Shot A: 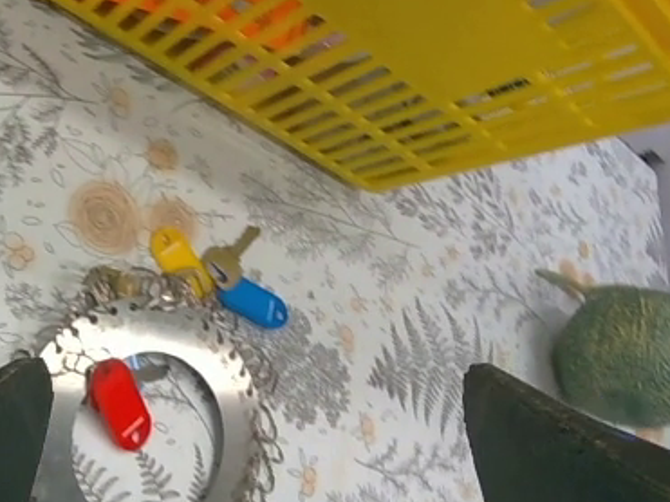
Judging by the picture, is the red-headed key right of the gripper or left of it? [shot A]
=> Left.
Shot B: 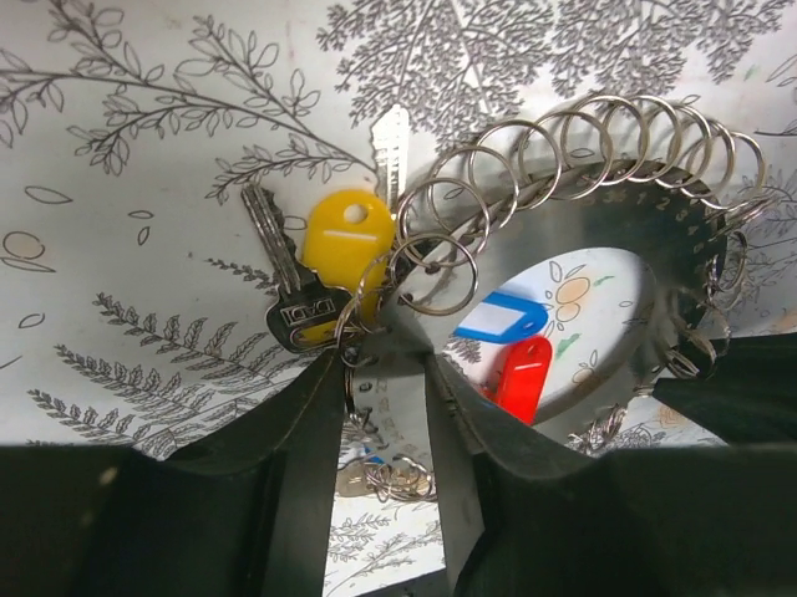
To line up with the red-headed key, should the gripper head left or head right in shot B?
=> Right.
